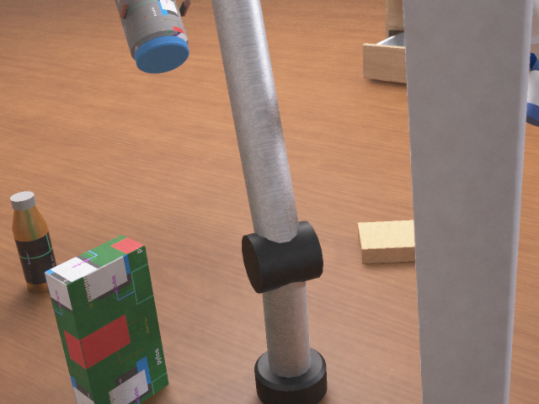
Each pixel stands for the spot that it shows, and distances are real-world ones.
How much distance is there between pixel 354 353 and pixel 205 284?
244mm

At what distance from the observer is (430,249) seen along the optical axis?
1.141 feet

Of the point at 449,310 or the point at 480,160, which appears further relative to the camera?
the point at 449,310

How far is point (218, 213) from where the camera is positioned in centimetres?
114.2

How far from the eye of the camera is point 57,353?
0.84 meters

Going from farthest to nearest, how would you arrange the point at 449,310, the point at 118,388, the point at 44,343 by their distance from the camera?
the point at 44,343, the point at 118,388, the point at 449,310

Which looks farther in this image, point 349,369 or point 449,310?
point 349,369

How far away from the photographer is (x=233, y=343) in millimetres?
835

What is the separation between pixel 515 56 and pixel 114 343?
1.733 feet

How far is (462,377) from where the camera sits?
390 mm

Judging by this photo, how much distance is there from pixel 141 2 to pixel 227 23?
409mm

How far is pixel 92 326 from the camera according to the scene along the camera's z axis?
0.68 metres

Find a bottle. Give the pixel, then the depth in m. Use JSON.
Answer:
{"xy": [32, 241], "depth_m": 0.931}

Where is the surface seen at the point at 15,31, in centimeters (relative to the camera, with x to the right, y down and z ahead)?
(-90.8, -61.0, 256.4)

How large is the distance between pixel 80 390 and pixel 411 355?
355 mm

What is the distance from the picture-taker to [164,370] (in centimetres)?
76.8

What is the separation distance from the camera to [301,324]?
700mm

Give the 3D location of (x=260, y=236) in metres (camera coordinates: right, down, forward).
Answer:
(-0.008, 0.032, 0.666)
